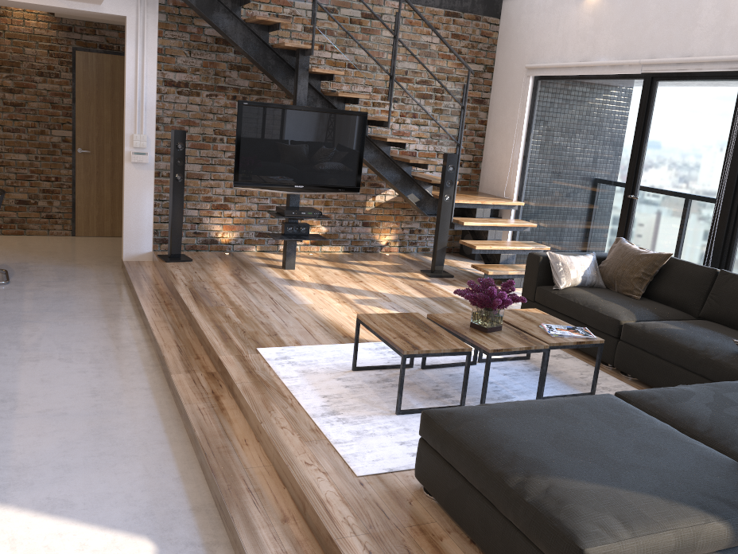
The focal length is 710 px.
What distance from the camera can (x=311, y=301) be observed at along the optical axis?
5.66m

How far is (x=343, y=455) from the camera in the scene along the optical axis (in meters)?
3.14

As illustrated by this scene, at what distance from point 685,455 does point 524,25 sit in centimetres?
587

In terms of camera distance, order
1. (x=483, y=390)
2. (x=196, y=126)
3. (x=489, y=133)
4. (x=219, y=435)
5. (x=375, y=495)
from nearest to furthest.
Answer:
(x=375, y=495), (x=219, y=435), (x=483, y=390), (x=196, y=126), (x=489, y=133)

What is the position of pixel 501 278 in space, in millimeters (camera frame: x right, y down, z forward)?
(1329, 20, 7092)

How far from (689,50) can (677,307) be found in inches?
82.1

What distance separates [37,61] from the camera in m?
7.67

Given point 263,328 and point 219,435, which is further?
point 263,328

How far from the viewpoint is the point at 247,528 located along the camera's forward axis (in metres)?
2.71

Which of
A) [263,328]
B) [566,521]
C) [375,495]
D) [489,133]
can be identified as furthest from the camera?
[489,133]

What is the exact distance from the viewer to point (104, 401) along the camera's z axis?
155 inches

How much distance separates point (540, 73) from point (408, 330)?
4.34m

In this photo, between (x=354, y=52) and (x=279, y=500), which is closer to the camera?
(x=279, y=500)

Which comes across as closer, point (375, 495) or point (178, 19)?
point (375, 495)

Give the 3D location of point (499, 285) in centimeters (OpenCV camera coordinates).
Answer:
(127, 8, 687)

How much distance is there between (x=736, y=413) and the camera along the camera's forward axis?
121 inches

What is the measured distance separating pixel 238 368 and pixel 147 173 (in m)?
3.35

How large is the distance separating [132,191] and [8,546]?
4.57 meters

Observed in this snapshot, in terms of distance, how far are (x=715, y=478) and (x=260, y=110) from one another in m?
4.70

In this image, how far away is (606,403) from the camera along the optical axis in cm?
307

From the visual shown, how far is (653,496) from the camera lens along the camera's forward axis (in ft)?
7.53

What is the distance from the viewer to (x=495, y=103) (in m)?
7.95

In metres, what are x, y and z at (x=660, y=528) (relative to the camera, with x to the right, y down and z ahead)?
(0.89, 0.77, 2.17)
